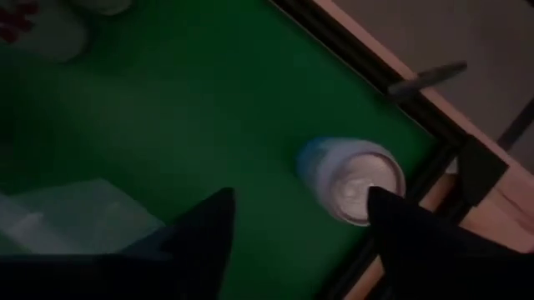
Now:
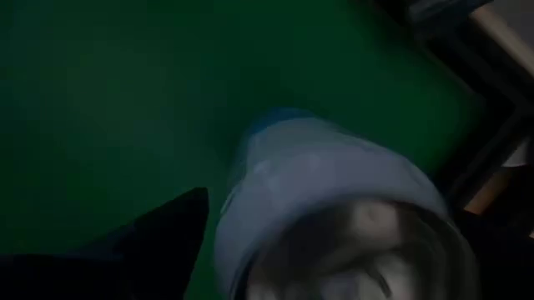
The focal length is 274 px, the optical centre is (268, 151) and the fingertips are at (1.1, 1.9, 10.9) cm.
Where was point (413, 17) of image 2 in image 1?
[390, 91]
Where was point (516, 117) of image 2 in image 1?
[449, 145]
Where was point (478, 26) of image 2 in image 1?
[423, 96]
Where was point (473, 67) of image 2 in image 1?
[423, 116]
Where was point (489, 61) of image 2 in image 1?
[431, 114]
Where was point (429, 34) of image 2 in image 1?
[399, 100]
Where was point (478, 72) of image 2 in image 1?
[426, 119]
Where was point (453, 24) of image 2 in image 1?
[410, 95]
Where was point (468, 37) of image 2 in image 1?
[419, 101]
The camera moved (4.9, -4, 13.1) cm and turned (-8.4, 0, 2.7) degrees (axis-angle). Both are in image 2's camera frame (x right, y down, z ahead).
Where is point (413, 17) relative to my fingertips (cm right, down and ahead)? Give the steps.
Same point in image 1: (390, 91)
Lens distortion: small
With the camera's turn undone = (390, 91) rotated by (8.4, 0, -2.7) degrees = (392, 41)
Shift in y = 41 - 17 = 24 px
Pixels from centre = 41 - 151 = -110 px
Depth = (focal length * move down - pixels from centre * move ahead) / shift = (274 * (-4) - (-110) * 13.1) / 24 = (-1096 - (-1441)) / 24 = 345 / 24 = 14.4 cm
Right of the camera = (x - centre x) * depth / focal length = (413 - 268) * 14.4 / 274 = 7.6 cm
Down from the camera = (y - centre y) * depth / focal length = (17 - 151) * 14.4 / 274 = -7.0 cm
From the fingertips = (right, down, depth) - fingertips = (7.6, -7.0, 14.4) - (1.1, 1.9, 10.9) = (6.5, -8.9, 3.5) cm
Is that point where the fingertips would close? no
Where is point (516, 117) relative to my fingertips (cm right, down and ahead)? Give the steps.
Same point in image 1: (449, 145)
Lens distortion: small
With the camera's turn undone = (449, 145) rotated by (8.4, 0, -2.7) degrees = (451, 96)
Shift in x = 451 - 516 = -65 px
Pixels from centre = 451 - 268 = 183 px
Depth = (focal length * move right - pixels from centre * move ahead) / shift = (274 * 4.9 - 183 * 13.1) / (-65) = (1342.6 - 2397.3) / (-65) = -1054.7 / (-65) = 16.2 cm
Right of the camera ~ 14.9 cm
Down from the camera ~ -2.1 cm
From the fingertips = (right, down, depth) - fingertips = (14.9, -2.1, 16.2) - (1.1, 1.9, 10.9) = (13.8, -4.0, 5.3) cm
Is that point where the fingertips would close? no
